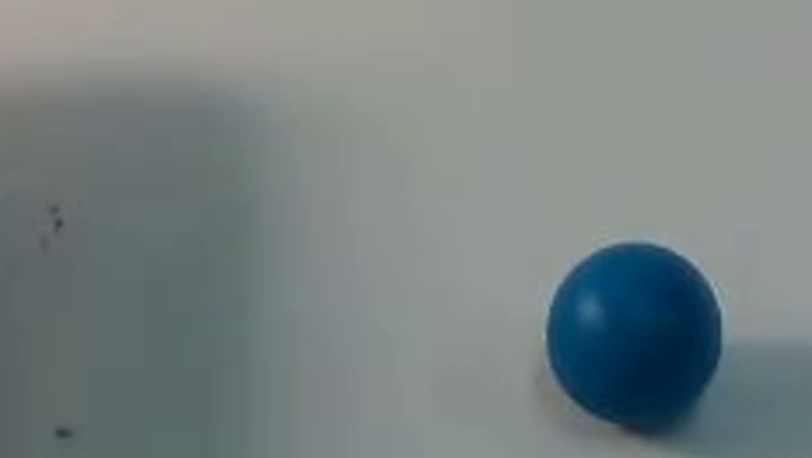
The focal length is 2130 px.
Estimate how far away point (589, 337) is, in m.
0.501
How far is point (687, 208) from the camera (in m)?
0.577
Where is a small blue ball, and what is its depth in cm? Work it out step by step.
Pixel: (628, 333)
Edges: (592, 417), (673, 254)
Size in pixels = sqrt((673 - 592)^2 + (417 - 254)^2) = 182 px
Actual size: about 4.3 cm
Depth = focal length * actual size / size in pixels = 2130 * 4.3 / 182 = 50.3 cm
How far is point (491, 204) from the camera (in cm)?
58.1
